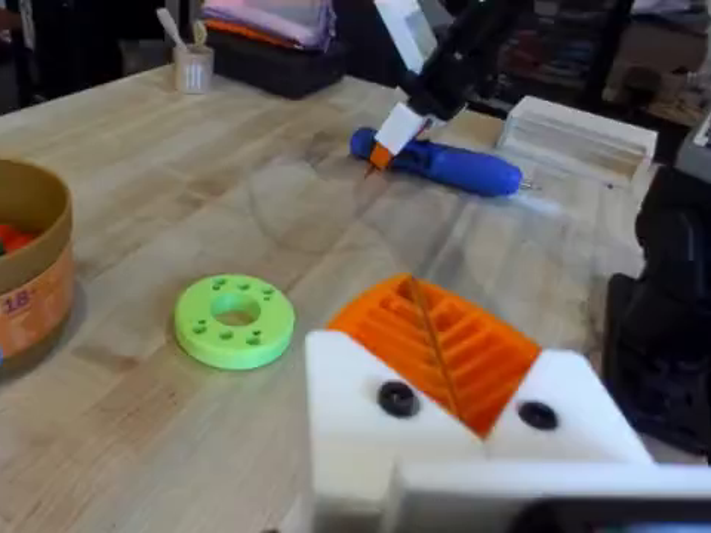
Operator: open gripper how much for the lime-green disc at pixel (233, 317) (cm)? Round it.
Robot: 9 cm
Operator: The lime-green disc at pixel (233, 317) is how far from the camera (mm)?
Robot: 410 mm
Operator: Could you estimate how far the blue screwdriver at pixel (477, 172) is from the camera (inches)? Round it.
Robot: 25 in
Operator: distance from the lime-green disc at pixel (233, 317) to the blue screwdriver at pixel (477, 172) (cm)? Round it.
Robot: 39 cm
